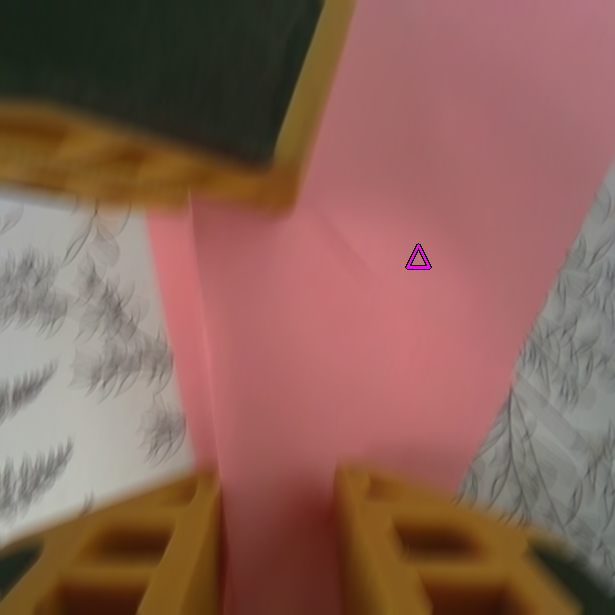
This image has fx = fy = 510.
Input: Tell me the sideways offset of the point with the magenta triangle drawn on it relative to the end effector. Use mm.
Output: 30 millimeters right
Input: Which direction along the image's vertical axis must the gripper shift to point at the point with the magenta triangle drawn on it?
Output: up
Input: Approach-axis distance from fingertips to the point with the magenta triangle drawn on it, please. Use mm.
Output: 34 millimeters
